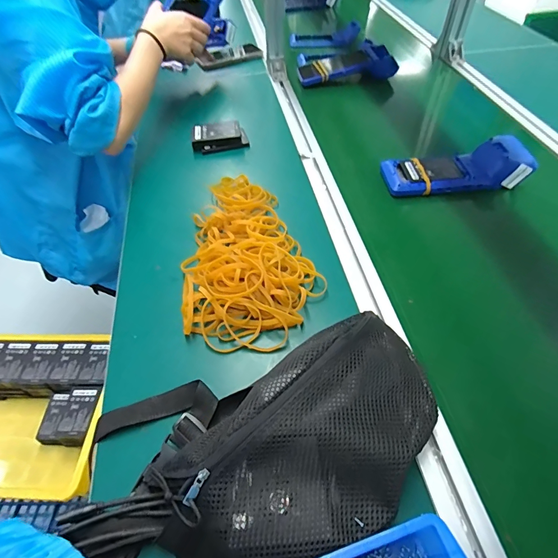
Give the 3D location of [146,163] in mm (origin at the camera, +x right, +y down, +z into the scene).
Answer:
(-235, -206, 640)

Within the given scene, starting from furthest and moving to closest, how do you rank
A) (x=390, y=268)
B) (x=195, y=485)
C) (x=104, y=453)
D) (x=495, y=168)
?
1. (x=390, y=268)
2. (x=495, y=168)
3. (x=104, y=453)
4. (x=195, y=485)

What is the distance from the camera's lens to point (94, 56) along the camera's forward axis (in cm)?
50.7

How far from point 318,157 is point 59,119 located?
0.407 m

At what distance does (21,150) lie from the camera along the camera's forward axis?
0.637 metres

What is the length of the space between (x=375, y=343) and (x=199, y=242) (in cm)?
29.5

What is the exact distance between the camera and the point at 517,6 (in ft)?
5.781

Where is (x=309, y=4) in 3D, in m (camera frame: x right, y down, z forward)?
(0.101, -0.910, 1.191)

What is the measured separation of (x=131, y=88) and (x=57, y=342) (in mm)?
506

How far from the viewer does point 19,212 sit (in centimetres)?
71.9

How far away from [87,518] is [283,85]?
85.0 centimetres

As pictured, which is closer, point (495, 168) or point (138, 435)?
point (138, 435)

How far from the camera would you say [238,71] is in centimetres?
89.2

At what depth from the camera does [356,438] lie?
289 millimetres

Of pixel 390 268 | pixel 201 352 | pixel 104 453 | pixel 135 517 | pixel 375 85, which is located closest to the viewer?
pixel 135 517

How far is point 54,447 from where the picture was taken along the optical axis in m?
0.670

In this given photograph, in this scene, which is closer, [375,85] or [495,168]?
[495,168]

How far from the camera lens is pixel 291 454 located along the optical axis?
28.7 centimetres

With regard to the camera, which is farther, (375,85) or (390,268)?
(390,268)

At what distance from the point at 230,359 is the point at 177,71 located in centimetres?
80.1

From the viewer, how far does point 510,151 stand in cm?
54.6

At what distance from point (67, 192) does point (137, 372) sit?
1.482ft

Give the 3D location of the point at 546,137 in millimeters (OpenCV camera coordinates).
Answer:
(498, -264, 670)
